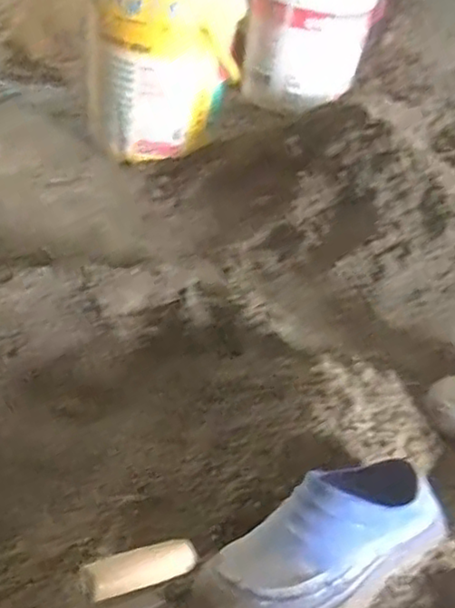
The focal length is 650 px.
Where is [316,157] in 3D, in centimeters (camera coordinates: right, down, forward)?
(16.4, -26.9, 127.9)

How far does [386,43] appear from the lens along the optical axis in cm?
177.2

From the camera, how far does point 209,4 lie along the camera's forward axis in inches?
50.54

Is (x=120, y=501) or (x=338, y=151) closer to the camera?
(x=120, y=501)

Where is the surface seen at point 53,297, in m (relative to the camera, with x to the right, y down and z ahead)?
(-0.263, -0.009, 0.972)

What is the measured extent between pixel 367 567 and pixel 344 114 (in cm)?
87.6

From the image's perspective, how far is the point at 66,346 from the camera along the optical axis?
920mm

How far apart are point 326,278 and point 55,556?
0.653m

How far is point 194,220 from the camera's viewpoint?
1.313 meters

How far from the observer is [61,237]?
48.62 inches

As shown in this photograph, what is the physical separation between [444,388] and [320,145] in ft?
1.890

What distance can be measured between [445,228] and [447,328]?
0.162 m

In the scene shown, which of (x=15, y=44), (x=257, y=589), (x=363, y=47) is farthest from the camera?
(x=15, y=44)

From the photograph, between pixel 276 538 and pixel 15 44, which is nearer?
pixel 276 538

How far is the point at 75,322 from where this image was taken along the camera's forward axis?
947mm

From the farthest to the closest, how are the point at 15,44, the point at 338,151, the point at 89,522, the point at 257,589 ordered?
1. the point at 15,44
2. the point at 338,151
3. the point at 89,522
4. the point at 257,589

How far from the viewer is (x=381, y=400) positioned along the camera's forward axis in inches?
31.96

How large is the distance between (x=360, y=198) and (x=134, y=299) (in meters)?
0.426

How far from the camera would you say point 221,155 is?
1410mm

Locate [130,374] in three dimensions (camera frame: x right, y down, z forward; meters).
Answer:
(-0.136, 0.099, 0.898)

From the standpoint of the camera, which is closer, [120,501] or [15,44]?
[120,501]

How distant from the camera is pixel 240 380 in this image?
0.874m

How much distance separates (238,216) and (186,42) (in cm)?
34.1
